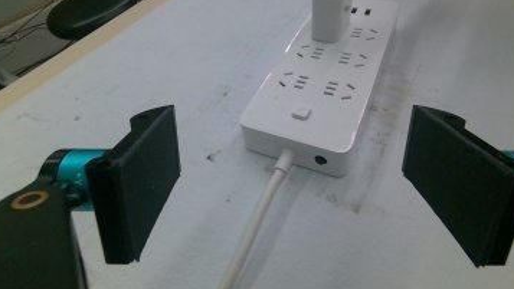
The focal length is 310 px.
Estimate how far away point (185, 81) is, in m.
0.33
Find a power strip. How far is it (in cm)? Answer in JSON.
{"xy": [304, 112], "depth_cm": 23.5}
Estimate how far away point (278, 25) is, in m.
0.39
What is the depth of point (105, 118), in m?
0.30
